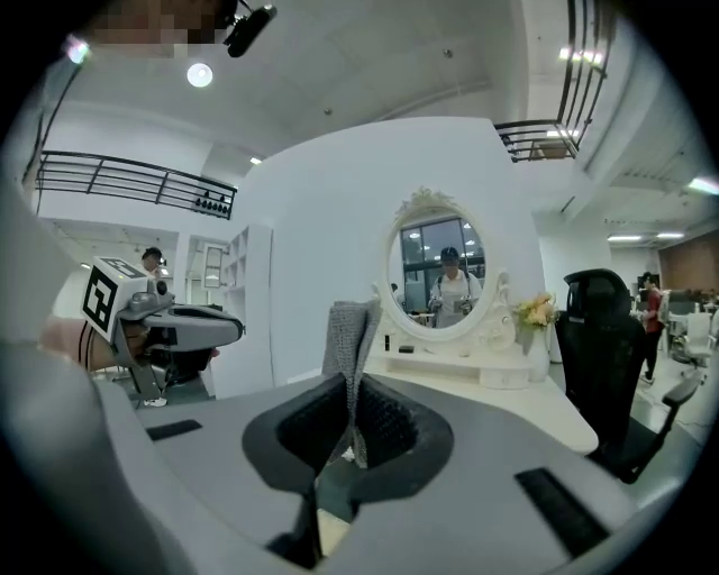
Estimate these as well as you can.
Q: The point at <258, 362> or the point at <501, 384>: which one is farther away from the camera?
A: the point at <258, 362>
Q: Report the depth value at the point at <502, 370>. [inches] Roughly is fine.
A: around 17 inches
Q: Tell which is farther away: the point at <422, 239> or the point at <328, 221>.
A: the point at <328, 221>
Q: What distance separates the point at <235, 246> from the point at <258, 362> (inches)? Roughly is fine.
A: around 58 inches
